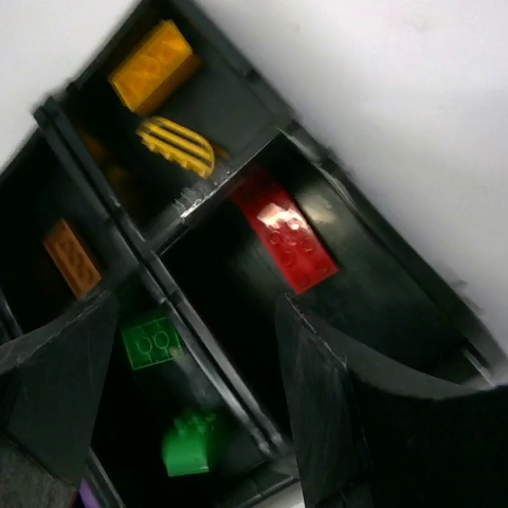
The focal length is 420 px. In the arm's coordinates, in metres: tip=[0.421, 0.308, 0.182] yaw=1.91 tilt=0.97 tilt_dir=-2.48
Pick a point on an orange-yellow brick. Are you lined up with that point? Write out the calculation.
Orange-yellow brick: at (162, 64)
Going straight down, the gripper lands at: (296, 282)
Error right in the image: about -0.101 m
Error up in the image: about 0.168 m
Image right, in the arm's axes = (cos(yaw), sin(yaw)) = (cos(1.91), sin(1.91)) = (-0.333, 0.943)
Image up, in the arm's axes = (-sin(yaw), cos(yaw)) = (-0.943, -0.333)
Move = error right * image right + error up * image up = -0.101 * (-0.333, 0.943) + 0.168 * (-0.943, -0.333) = (-0.125, -0.151) m
Target = tip + move = (0.421, 0.308) + (-0.125, -0.151) = (0.296, 0.157) m
Length of the move = sqrt((-0.125)^2 + (-0.151)^2) = 0.196 m
Lined up (within 0.02 m)? 0.196 >= 0.02, so no
